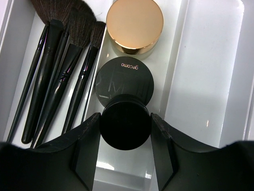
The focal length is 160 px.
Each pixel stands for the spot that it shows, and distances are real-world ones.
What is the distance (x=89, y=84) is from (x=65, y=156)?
0.13 m

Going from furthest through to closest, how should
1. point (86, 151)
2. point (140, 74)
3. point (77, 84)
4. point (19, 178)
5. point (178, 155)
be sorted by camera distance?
point (77, 84)
point (140, 74)
point (86, 151)
point (178, 155)
point (19, 178)

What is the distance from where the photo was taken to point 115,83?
0.535ft

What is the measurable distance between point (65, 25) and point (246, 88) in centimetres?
21.6

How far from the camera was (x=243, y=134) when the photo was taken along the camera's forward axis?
0.524 feet

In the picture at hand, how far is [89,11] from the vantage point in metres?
0.19

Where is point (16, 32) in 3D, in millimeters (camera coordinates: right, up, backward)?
(-125, 71, -175)

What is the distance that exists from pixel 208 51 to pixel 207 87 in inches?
1.81

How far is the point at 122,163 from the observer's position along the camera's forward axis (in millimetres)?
189

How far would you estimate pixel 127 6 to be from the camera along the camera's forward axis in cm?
15.3

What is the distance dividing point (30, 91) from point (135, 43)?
13.8 cm

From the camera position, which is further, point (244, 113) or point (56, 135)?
point (56, 135)

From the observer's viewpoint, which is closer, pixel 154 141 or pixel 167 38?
pixel 154 141

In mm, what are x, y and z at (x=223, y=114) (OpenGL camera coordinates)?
(118, -23, -193)

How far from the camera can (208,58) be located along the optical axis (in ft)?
0.64

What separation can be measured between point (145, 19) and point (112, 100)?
0.09 metres

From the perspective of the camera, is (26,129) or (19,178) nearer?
(19,178)

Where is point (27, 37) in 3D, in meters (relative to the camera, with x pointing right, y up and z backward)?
(-0.121, 0.070, -0.190)

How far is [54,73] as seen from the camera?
187 mm

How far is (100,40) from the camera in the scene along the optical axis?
0.18m

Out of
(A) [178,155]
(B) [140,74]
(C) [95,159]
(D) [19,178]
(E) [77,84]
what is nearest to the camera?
(D) [19,178]

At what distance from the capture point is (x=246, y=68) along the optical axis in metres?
0.18

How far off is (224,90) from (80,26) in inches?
7.44
